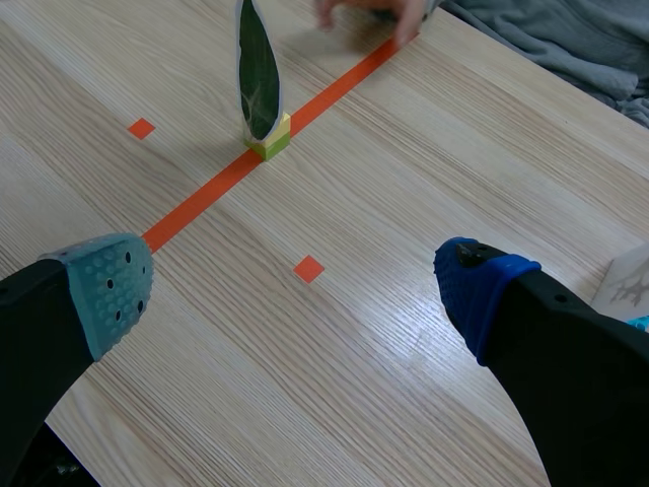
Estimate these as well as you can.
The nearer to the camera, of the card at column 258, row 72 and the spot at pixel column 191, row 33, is the card at column 258, row 72.
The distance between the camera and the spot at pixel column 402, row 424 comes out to 29 centimetres.
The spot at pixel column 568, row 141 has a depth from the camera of 43 centimetres.
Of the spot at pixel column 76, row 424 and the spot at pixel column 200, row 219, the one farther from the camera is the spot at pixel column 200, row 219.
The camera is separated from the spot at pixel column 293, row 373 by 30 centimetres.
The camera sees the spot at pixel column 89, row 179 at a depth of 35 centimetres.
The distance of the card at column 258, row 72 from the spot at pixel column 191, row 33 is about 21 centimetres.
